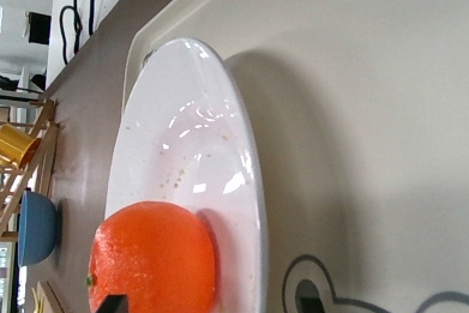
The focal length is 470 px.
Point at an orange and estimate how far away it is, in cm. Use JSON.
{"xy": [152, 254], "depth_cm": 21.2}
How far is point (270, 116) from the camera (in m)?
0.213
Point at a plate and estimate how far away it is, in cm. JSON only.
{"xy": [185, 149], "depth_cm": 27.2}
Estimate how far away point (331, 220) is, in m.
0.170
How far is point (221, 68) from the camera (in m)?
0.187
